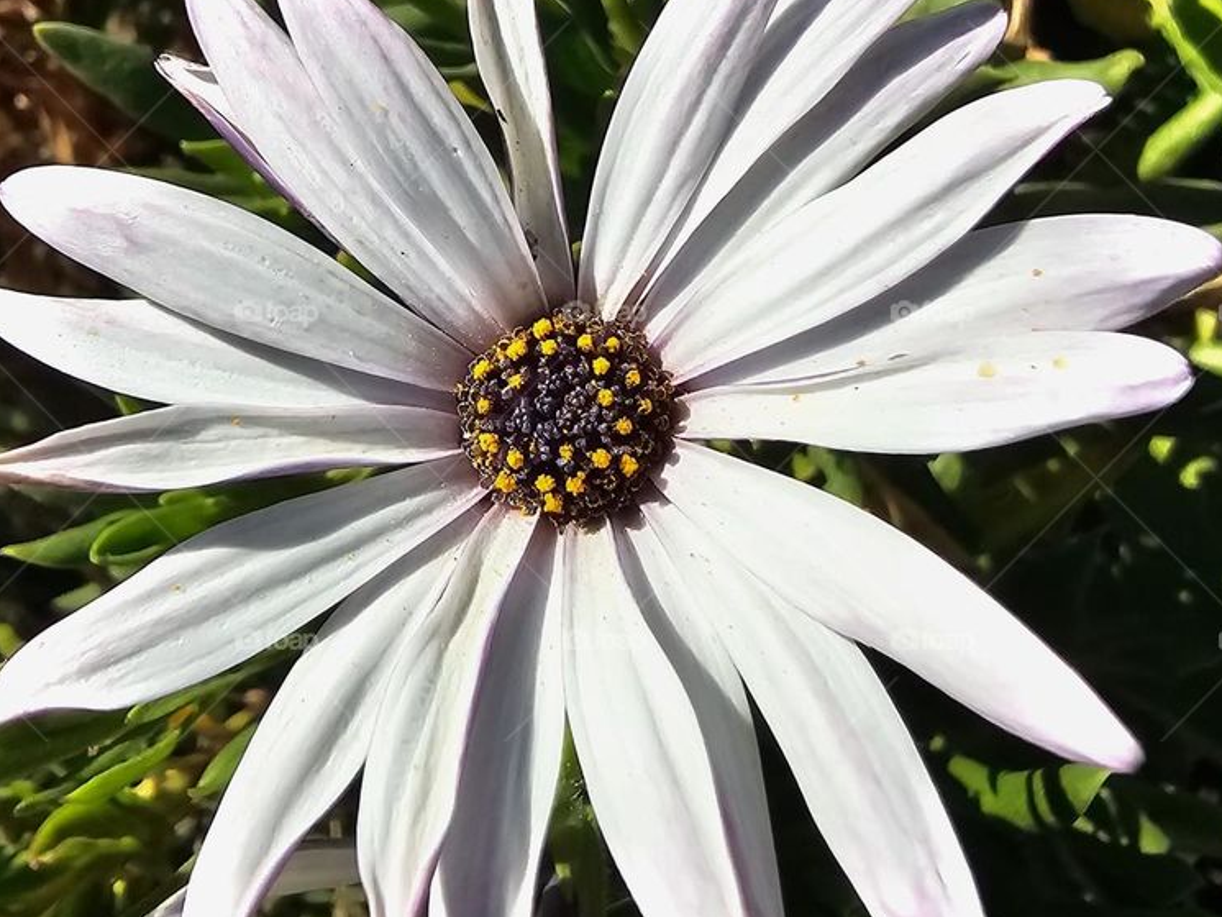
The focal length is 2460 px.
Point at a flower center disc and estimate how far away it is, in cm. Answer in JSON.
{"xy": [566, 414], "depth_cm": 16.0}
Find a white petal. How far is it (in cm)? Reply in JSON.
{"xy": [679, 801], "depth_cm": 13.6}
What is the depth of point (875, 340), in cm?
14.4
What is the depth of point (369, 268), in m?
0.159
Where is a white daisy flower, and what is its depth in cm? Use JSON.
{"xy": [589, 455], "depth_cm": 15.8}
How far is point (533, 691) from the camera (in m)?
0.148
